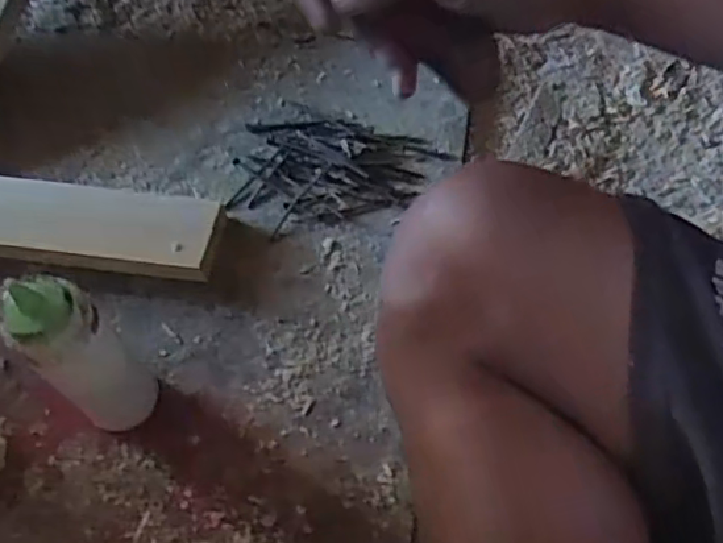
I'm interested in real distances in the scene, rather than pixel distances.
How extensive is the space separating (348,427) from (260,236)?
188 millimetres

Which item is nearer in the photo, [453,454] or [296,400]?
[453,454]

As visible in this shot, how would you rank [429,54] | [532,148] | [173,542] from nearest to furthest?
[429,54] → [173,542] → [532,148]

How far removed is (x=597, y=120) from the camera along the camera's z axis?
28.43 inches

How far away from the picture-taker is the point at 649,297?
39.1cm

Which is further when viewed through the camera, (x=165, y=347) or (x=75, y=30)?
(x=75, y=30)

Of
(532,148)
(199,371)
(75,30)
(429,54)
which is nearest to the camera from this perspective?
(429,54)

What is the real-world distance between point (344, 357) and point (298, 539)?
13.9cm

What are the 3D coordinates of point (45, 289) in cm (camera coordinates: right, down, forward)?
(-18.9, 1.1, 47.3)

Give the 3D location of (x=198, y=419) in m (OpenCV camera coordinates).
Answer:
(-0.125, 0.113, 0.601)

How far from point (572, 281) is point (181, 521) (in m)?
0.339

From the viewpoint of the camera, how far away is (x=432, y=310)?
15.47 inches

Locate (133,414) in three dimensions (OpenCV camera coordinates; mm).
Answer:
(-162, 102, 563)

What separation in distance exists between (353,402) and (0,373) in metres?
0.281

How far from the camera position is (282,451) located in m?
0.580

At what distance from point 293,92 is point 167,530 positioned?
403mm

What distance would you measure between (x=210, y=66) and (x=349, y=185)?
240mm

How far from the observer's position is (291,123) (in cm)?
72.2

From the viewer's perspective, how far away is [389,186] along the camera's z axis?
26.76 inches

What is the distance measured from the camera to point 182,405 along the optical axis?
606 millimetres

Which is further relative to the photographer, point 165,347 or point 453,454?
point 165,347

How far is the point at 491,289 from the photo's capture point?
15.06 inches

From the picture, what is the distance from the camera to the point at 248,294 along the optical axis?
64.2 centimetres
